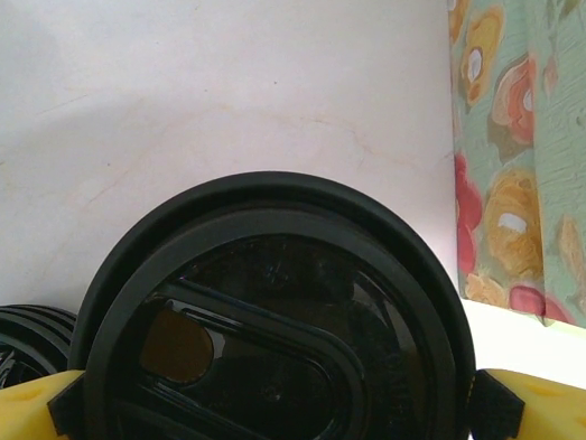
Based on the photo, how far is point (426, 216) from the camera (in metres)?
0.210

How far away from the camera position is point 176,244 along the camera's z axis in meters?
0.081

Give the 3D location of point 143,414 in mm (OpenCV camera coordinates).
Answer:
(-28, 37, 81)

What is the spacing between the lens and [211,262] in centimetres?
8.4

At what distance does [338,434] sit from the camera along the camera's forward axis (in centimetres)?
8.4

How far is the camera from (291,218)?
0.082 meters

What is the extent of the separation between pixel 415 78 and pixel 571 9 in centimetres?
9.2

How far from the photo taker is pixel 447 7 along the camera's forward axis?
0.217m

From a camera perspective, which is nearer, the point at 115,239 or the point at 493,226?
the point at 493,226

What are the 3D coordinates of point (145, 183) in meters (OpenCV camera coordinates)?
(-0.069, -0.017, 0.203)

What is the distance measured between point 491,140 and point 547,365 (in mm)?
113

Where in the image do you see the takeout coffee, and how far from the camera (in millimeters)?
(275, 352), 85 millimeters

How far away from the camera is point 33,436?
0.069 m

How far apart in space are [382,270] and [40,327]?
0.417ft

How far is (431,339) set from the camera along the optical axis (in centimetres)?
8.5

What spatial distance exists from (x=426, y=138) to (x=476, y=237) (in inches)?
2.11

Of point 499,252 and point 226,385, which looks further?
point 499,252

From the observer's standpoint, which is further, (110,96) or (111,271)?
(110,96)
